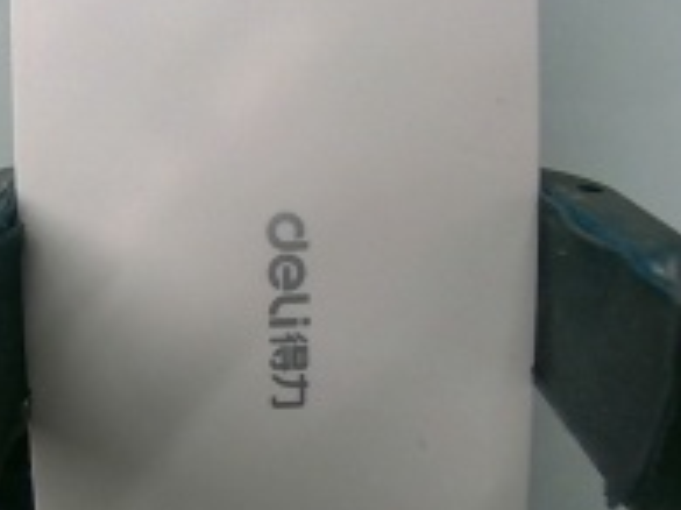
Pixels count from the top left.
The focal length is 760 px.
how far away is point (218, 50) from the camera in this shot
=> Around 9.7 cm.
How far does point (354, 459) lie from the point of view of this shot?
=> Looks like 10.6 cm.
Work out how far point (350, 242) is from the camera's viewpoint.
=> Point (350, 242) sits about 10.2 cm away.
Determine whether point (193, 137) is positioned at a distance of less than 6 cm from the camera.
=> No.
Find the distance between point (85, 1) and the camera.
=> 9.4 cm or so.
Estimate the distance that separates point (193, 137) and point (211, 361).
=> Around 3.0 cm, point to point.
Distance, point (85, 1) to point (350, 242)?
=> Just about 4.7 cm.
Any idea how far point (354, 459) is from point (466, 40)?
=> Roughly 5.9 cm.
